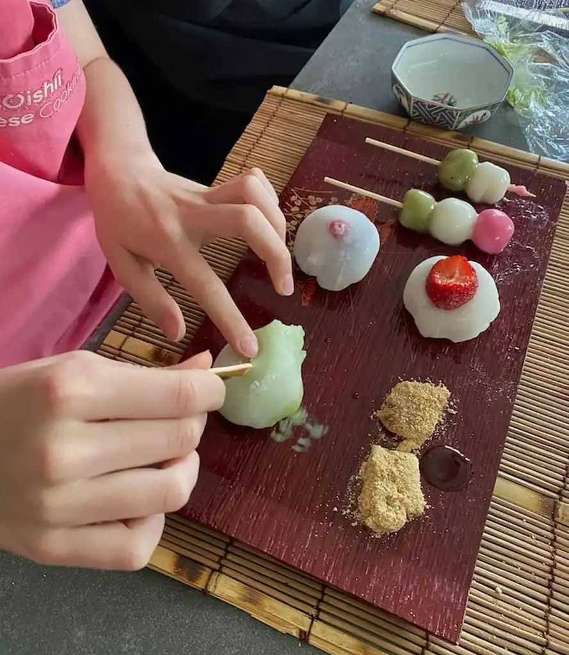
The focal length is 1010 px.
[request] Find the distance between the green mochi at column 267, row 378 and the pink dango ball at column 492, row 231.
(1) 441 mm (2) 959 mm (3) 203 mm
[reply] 3
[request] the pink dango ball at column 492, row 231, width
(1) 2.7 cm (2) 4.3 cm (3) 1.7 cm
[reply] 1
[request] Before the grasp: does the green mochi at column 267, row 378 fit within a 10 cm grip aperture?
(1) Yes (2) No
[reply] 1
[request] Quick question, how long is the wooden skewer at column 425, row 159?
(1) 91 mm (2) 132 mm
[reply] 2
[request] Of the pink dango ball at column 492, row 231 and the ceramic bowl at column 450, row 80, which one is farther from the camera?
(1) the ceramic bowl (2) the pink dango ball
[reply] 1
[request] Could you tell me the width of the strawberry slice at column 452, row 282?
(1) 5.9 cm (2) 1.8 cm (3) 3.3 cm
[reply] 3
